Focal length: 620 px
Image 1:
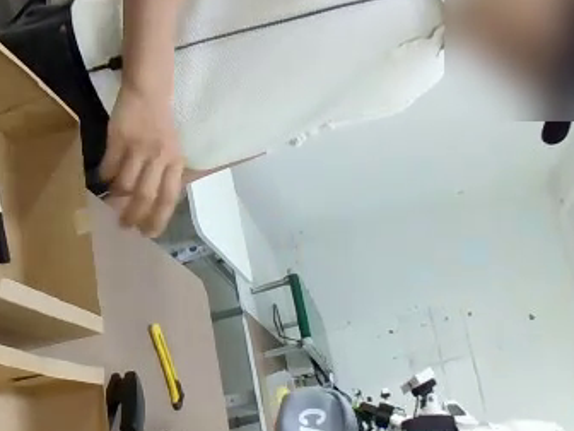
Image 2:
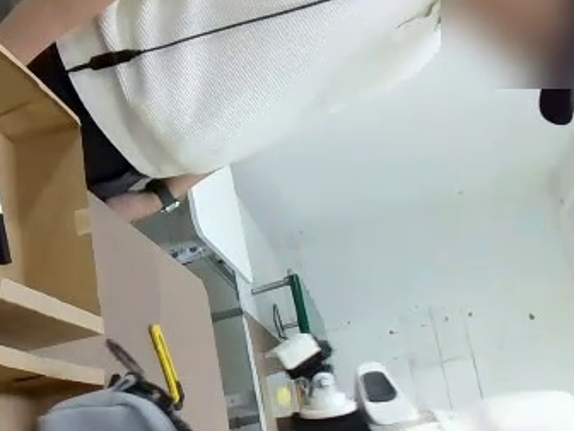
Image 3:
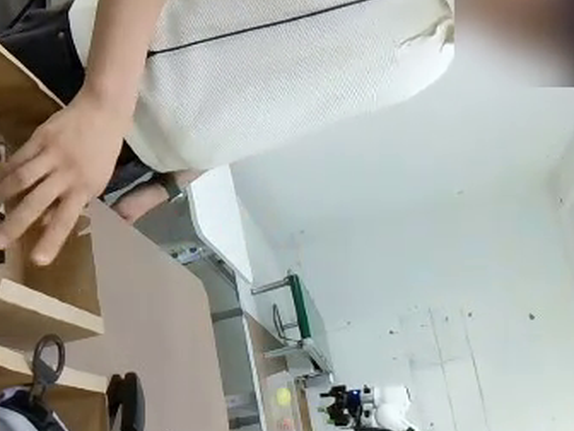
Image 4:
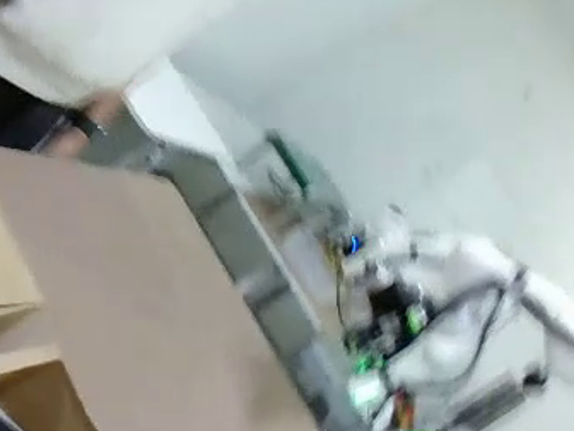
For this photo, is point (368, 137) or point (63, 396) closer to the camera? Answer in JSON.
{"answer": "point (63, 396)"}
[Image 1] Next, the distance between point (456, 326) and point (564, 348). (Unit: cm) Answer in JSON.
{"answer_cm": 70}
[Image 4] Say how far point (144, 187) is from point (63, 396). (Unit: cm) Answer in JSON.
{"answer_cm": 65}
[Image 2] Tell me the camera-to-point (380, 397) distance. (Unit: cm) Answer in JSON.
{"answer_cm": 44}
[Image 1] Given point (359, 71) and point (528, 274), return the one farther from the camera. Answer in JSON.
{"answer": "point (528, 274)"}
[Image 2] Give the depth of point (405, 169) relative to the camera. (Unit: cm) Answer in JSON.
{"answer_cm": 371}
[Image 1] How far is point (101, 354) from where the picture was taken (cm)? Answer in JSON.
{"answer_cm": 73}
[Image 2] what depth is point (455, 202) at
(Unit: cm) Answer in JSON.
{"answer_cm": 408}
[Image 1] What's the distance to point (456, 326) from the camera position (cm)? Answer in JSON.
{"answer_cm": 372}
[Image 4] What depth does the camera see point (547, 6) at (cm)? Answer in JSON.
{"answer_cm": 339}
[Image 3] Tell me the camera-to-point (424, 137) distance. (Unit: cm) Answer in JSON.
{"answer_cm": 347}
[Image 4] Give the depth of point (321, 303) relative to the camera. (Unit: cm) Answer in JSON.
{"answer_cm": 225}
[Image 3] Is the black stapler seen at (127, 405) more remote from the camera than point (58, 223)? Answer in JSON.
{"answer": true}
